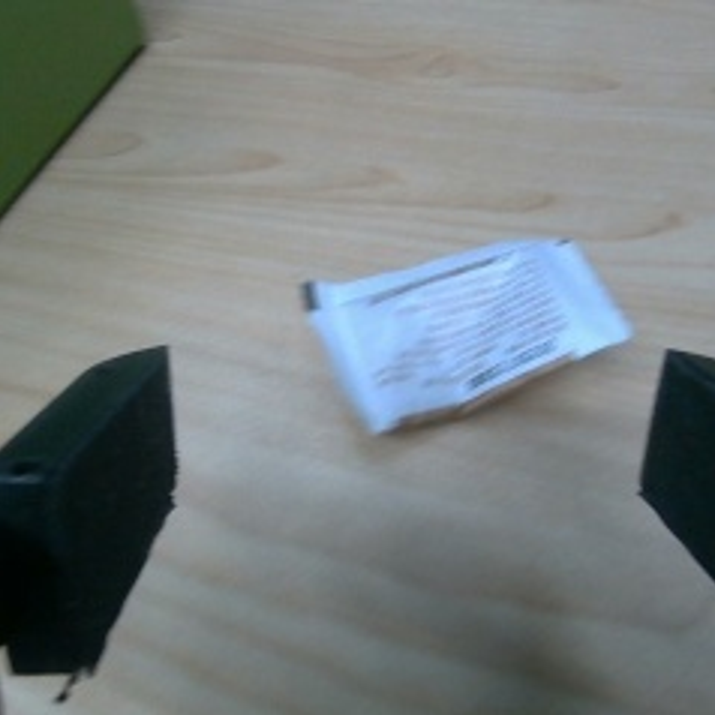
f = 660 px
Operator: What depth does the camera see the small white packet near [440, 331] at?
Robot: That's 15.1 centimeters.
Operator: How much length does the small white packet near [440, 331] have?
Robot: Best guess, 6.5 centimeters.
